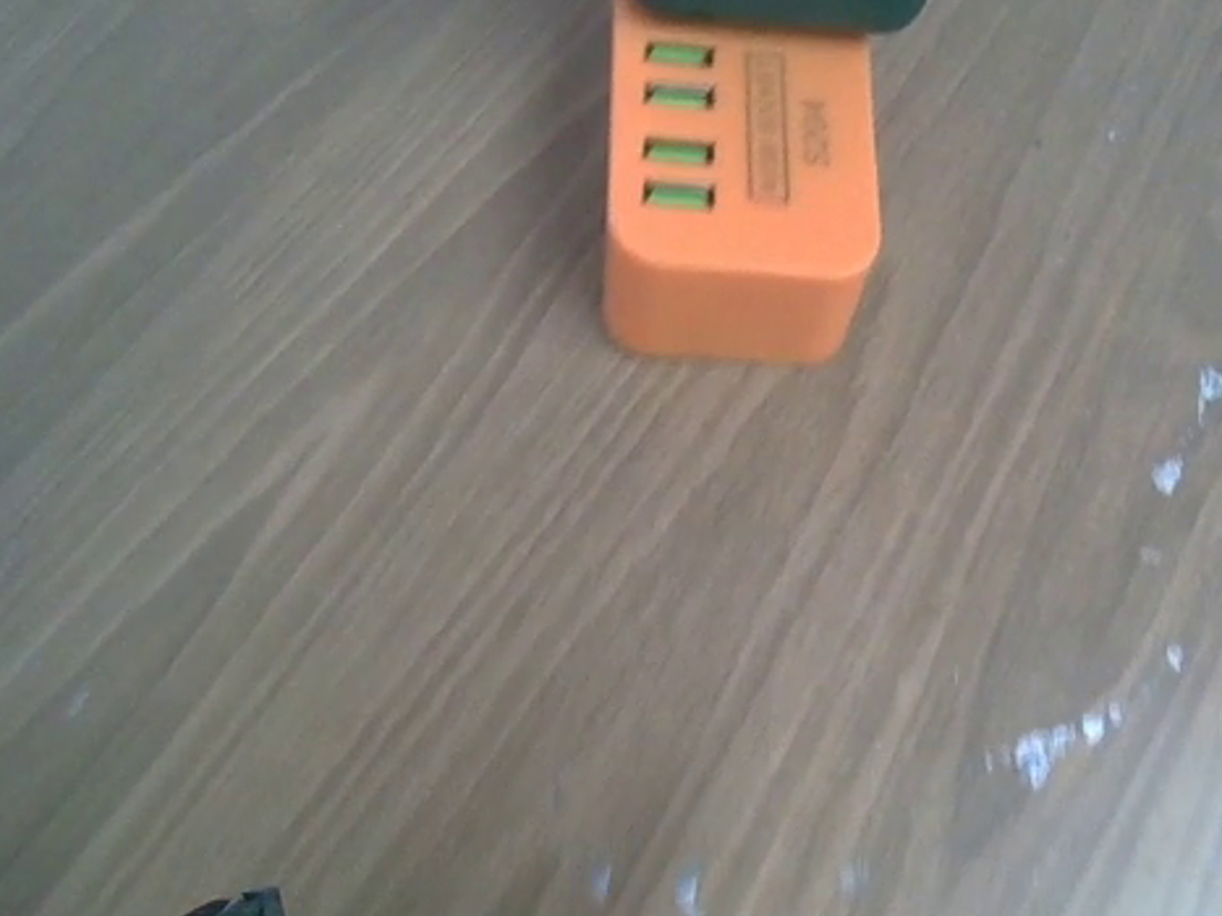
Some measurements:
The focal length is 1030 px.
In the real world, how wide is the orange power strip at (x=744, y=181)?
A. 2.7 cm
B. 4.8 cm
B
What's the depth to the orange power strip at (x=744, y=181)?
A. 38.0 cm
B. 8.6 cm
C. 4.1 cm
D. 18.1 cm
D
